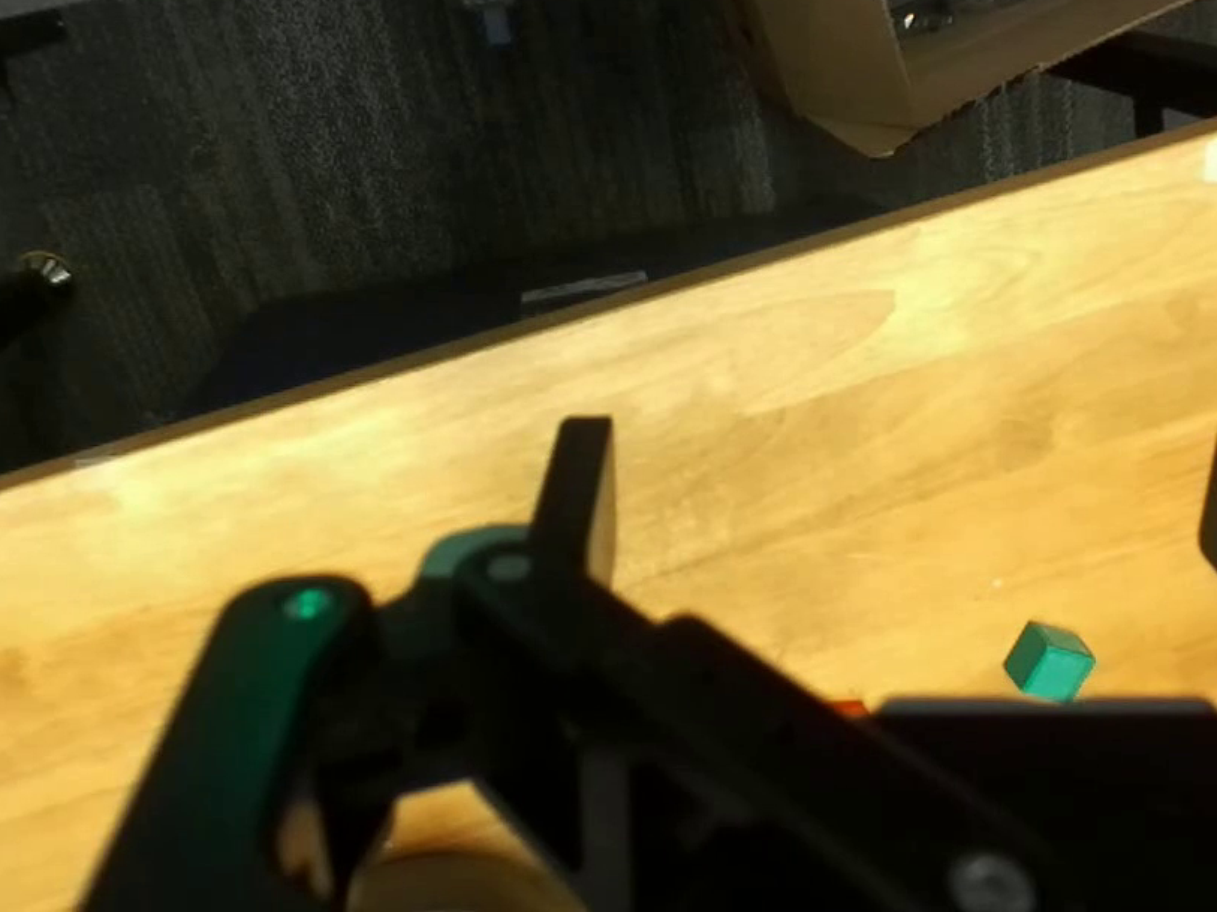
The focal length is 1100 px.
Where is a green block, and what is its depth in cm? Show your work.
Location: (1050, 661)
Opposite edges: (1014, 642), (1084, 685)
Size in the image = √((1084 - 1014)² + (685 - 642)²) = 82 px
Real size ≈ 4.8 cm
Distance from the camera = focal length · real size / size in the image = 1100 · 4.8 / 82 = 64.4 cm
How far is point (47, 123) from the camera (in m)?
1.088
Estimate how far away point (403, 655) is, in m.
0.109
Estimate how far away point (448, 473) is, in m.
0.508
